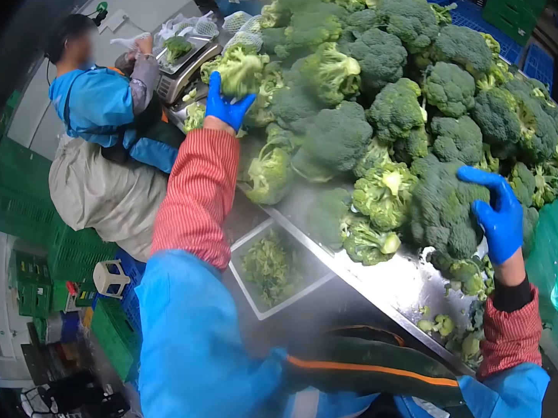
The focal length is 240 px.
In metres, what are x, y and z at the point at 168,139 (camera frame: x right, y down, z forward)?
(-0.470, -0.288, 0.885)

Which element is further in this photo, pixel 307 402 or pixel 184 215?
pixel 184 215

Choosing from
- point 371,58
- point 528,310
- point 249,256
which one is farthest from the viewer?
point 249,256

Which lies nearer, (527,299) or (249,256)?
(527,299)

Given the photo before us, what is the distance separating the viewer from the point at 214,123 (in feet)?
1.230

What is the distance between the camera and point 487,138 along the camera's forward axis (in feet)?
1.166

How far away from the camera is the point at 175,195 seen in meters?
0.319

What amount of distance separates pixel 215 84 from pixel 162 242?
274mm

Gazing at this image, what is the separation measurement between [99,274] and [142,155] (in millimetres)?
1046

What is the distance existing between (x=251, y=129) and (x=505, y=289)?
0.719m

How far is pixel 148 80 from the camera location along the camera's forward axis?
627 mm

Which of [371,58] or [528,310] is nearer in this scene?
[528,310]

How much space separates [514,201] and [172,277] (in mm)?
424

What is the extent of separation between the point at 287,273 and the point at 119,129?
1024mm

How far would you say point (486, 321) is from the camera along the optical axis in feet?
0.707

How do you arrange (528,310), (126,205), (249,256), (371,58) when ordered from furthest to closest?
(249,256) → (126,205) → (371,58) → (528,310)

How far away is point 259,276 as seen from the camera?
1.201 meters

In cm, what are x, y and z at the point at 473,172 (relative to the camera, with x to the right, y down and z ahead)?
(24.2, -5.0, 22.2)

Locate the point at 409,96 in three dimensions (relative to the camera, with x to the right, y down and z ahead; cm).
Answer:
(23.5, -21.6, 35.6)

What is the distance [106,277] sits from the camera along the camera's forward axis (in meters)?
1.276

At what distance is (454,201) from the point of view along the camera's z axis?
0.800 feet

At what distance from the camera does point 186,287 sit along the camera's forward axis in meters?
0.244

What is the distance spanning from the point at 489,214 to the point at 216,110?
16.82 inches
